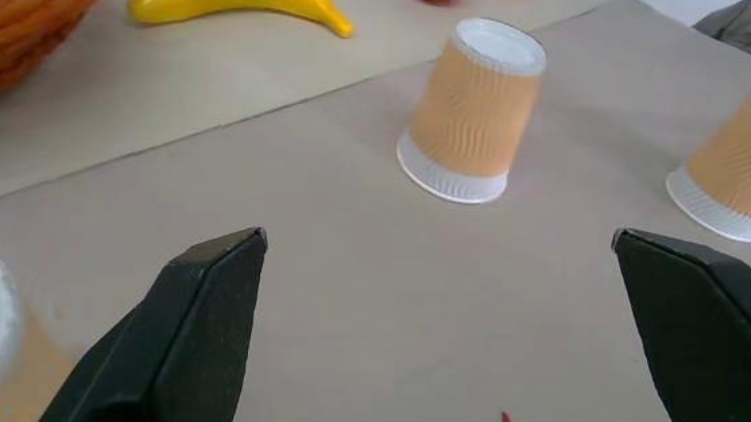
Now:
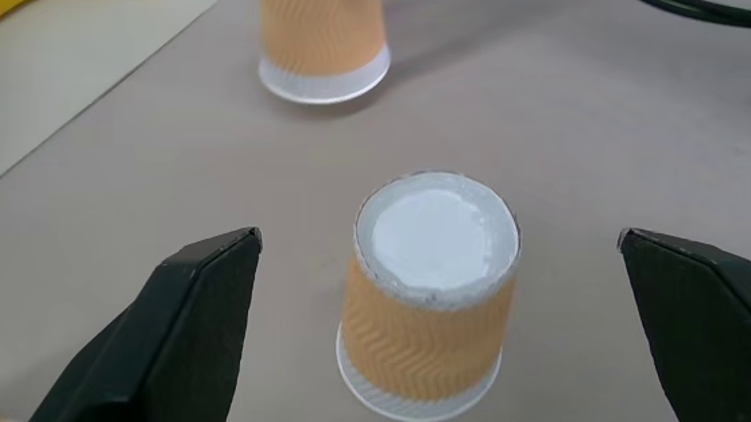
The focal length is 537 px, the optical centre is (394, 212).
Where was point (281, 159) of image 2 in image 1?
[423, 237]
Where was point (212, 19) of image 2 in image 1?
[388, 84]
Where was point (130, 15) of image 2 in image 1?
[315, 53]
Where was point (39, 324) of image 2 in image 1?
hidden
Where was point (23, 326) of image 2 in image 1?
[119, 300]
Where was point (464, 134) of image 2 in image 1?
[612, 284]
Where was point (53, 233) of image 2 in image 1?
[181, 219]
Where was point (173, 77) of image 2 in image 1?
[339, 120]
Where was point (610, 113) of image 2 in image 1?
out of view
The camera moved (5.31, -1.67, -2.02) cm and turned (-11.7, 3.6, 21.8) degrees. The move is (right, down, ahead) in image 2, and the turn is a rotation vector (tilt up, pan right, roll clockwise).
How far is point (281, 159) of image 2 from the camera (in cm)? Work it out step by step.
In image 1: (423, 237)
Lens distortion: small
With the camera's turn undone = (423, 237) rotated by (11.7, -3.6, -21.8) degrees = (377, 123)
Parallax in x = 377 − 281 = 96 px
Pixels from centre = 377 − 394 = -17 px
Depth = (focal length × move right − pixels from centre × move ahead) ÷ parallax = (537 × 5.31 − (-17) × (-2.02)) ÷ 96 = (2851.47 − 34.34) ÷ 96 = 2817.13 ÷ 96 = 29.3 cm
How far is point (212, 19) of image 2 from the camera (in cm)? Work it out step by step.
In image 1: (388, 84)
Lens distortion: small
With the camera's turn undone = (388, 84) rotated by (11.7, -3.6, -21.8) degrees = (281, -19)
Parallax in x = 281 − 212 = 69 px
Pixels from centre = 281 − 394 = -113 px
Depth = (focal length × move right − pixels from centre × move ahead) ÷ parallax = (537 × 5.31 − (-113) × (-2.02)) ÷ 69 = (2851.47 − 228.26) ÷ 69 = 2623.21 ÷ 69 = 38.0 cm
